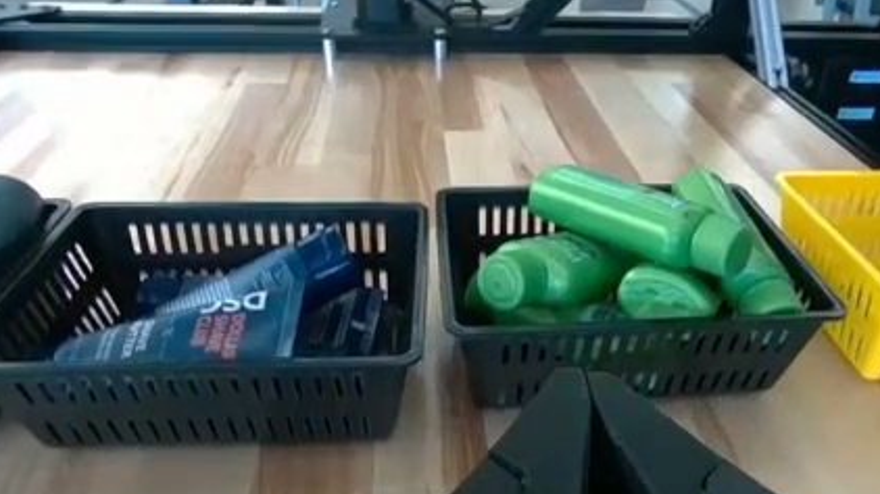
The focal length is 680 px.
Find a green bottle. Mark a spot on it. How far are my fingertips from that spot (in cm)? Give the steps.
Where the fingertips would meet: at (588, 417), depth ~ 11.0 cm
Green bottle: at (626, 215), depth ~ 28.0 cm
Forward = object depth - fingertip depth = 28.0 - 11.0 = 17.0 cm
Right of the fingertips ~ 3.2 cm
Down from the fingertips ~ -5.4 cm
Straight-line distance = sqrt(forward**2 + right**2 + down**2) = sqrt(17.0**2 + 3.2**2 + (-5.4)**2) = 18.1 cm
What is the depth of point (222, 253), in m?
0.317
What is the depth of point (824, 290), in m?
0.275
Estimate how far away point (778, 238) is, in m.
0.310
